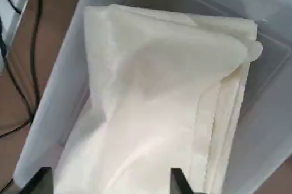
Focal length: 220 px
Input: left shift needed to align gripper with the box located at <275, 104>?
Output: nope
